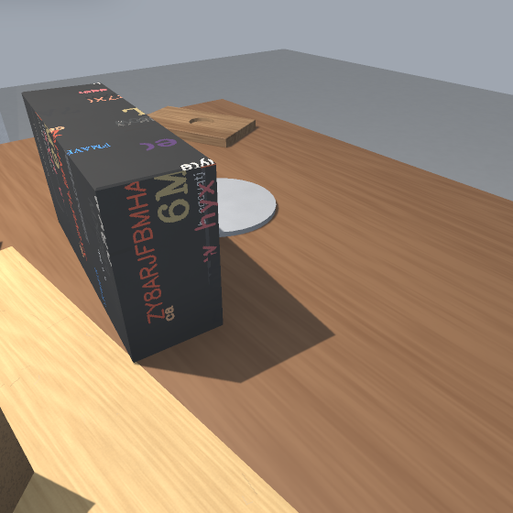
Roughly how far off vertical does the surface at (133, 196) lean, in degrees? 0
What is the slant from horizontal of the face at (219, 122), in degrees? 0
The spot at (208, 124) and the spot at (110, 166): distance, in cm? 35
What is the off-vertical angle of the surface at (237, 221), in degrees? 90
